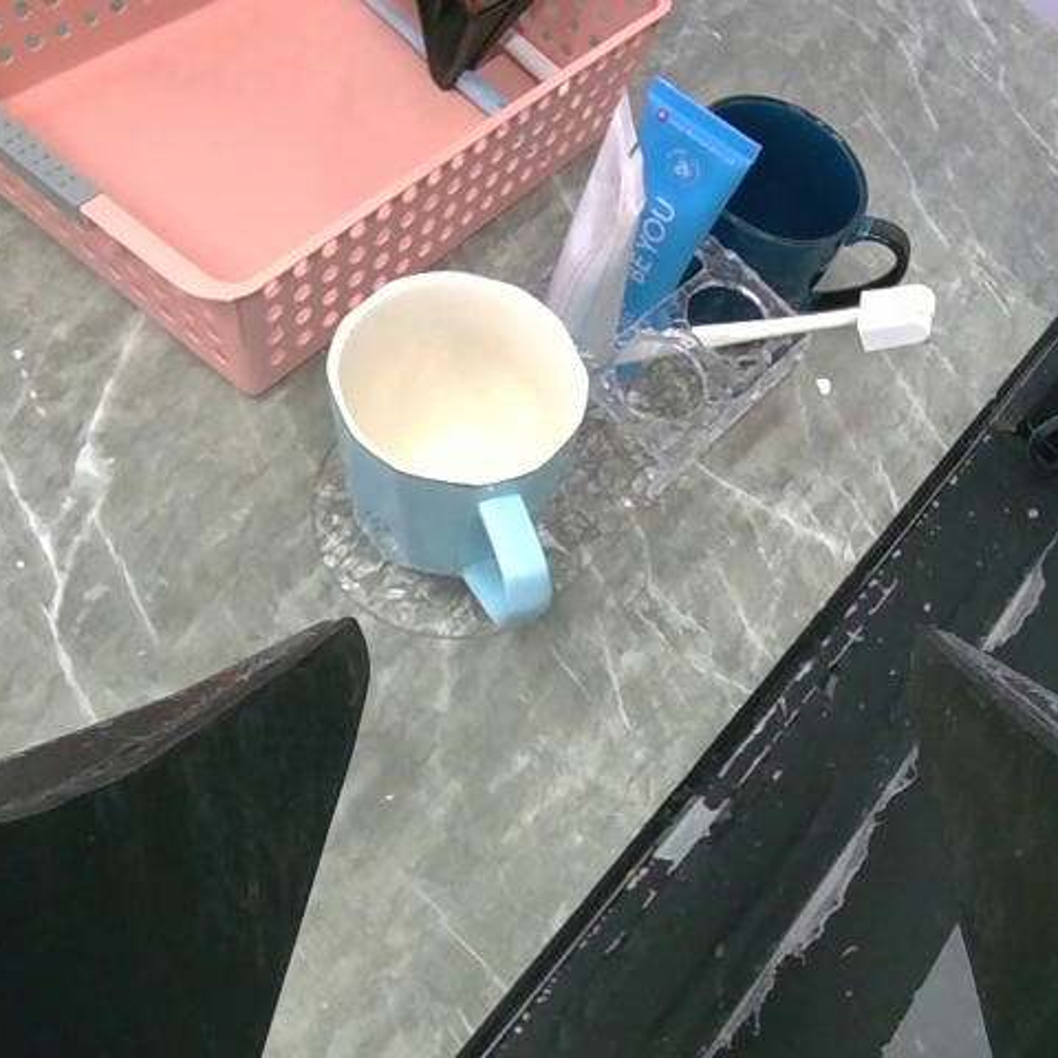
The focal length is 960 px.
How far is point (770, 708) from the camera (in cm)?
41.8
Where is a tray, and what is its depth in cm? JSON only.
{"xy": [225, 142], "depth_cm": 46.2}
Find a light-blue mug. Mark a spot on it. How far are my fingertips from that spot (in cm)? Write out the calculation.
Where the fingertips would meet: at (635, 647), depth ≈ 14.9 cm
Light-blue mug: at (459, 384), depth ≈ 35.7 cm
Ahead = object depth - fingertip depth = 35.7 - 14.9 = 20.8 cm
Right of the fingertips ≈ -7.4 cm
Down from the fingertips ≈ -7.4 cm
Total distance = √(ahead² + right² + down²) = √(20.8² + (-7.4)² + (-7.4)²) = 23.3 cm
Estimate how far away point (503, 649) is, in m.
0.396
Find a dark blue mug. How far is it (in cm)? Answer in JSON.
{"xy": [796, 166], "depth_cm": 47.5}
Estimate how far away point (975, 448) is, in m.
0.516
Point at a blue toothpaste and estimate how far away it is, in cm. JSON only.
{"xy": [699, 153], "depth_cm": 34.4}
